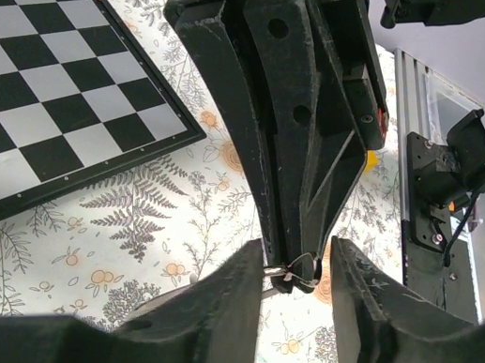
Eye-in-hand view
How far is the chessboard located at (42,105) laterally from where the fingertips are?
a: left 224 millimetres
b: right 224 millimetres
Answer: a: left 224 millimetres
